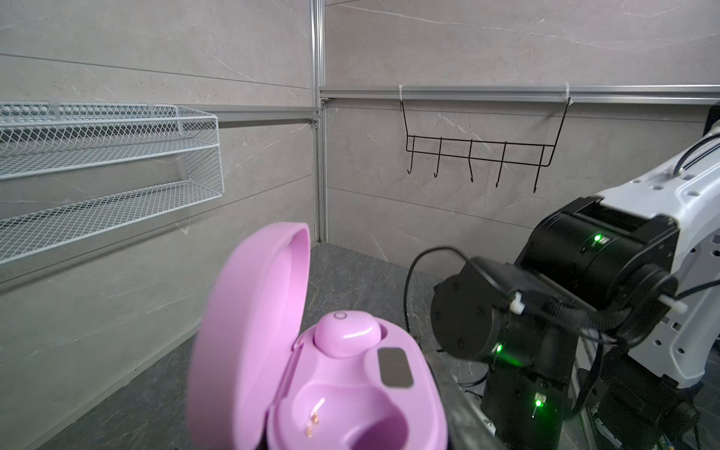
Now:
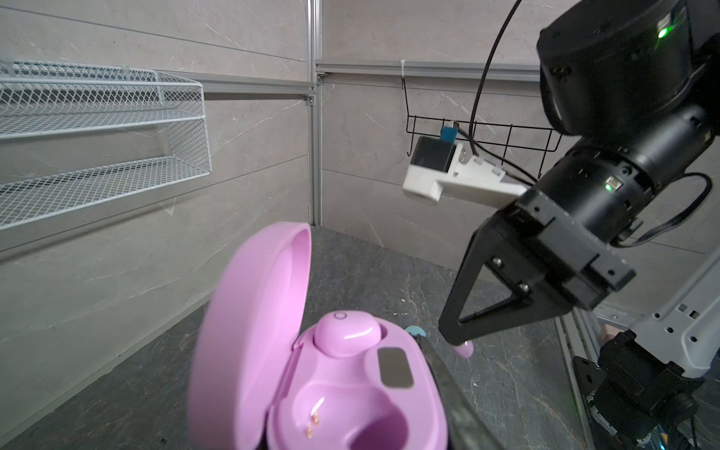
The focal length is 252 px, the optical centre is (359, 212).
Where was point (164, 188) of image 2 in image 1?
[181, 210]
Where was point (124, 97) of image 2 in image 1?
[148, 130]
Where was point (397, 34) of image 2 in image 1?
[395, 61]
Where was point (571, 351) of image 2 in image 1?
[576, 363]
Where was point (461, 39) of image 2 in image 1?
[455, 64]
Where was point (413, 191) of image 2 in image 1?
moved
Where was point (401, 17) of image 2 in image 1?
[397, 46]
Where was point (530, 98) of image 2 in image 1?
[521, 117]
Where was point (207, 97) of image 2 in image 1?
[221, 126]
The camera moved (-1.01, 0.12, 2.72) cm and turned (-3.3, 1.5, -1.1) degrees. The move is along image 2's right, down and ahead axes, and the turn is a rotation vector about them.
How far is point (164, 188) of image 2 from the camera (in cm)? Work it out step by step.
Match in image 1: (181, 210)
Lens distortion: small
With the camera's turn undone = (181, 210) rotated by (3.3, -1.5, 1.1) degrees = (171, 192)
Shift in x = 171 - 164 = 7 px, too small to triangulate
Depth by eye ≈ 46.9 cm
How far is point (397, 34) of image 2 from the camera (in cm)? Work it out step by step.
Match in image 1: (395, 61)
Lens distortion: small, but non-square pixels can throw off triangulation
Depth by eye ≈ 63.6 cm
